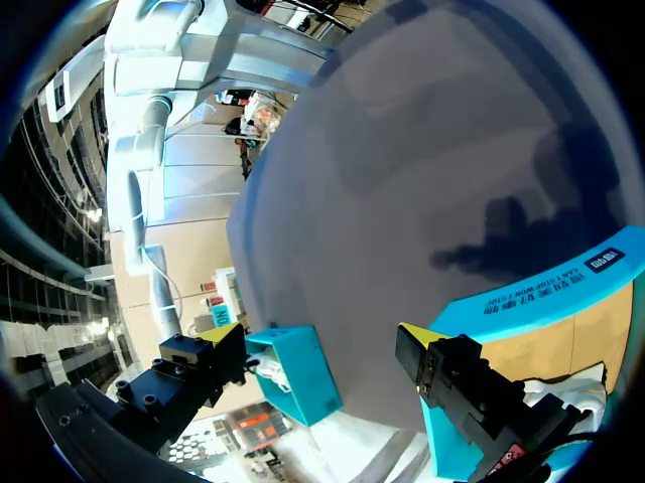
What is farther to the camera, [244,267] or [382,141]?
[244,267]

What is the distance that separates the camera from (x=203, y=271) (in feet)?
6.939

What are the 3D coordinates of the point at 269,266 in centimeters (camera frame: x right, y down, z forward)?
(-19.2, 7.4, 78.2)

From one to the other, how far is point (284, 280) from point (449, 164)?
591 millimetres

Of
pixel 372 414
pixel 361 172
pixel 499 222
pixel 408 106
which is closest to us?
pixel 499 222

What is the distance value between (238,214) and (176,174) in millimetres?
1882

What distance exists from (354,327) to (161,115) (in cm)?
87.5

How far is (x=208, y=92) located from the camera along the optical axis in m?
0.588

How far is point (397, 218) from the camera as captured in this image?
35.6 cm

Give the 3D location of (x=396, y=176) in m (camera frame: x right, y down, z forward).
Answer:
(0.134, -0.124, 0.345)

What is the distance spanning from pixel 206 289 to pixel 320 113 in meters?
2.054

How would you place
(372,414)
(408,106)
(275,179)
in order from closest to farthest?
(408,106)
(372,414)
(275,179)

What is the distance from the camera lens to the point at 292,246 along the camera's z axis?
0.632 metres

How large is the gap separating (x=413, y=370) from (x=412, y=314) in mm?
300

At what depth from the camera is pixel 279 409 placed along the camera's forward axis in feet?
1.992

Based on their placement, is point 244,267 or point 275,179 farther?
point 244,267

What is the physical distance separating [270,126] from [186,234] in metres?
1.530

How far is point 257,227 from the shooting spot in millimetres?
826

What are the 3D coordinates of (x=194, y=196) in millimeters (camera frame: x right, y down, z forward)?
(-1436, -566, 2065)

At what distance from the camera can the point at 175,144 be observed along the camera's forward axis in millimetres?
2094

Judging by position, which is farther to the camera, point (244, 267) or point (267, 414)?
point (267, 414)

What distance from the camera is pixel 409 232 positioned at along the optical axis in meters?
0.341

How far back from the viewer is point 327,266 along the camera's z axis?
0.523 meters
